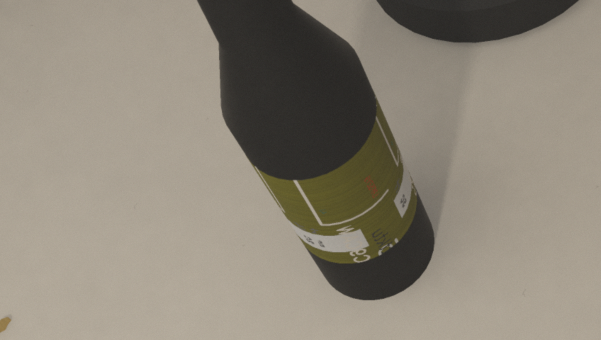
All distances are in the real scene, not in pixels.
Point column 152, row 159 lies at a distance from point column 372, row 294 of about 166 millimetres.
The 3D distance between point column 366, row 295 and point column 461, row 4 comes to 161 millimetres.
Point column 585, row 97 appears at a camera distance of 572 millimetres.
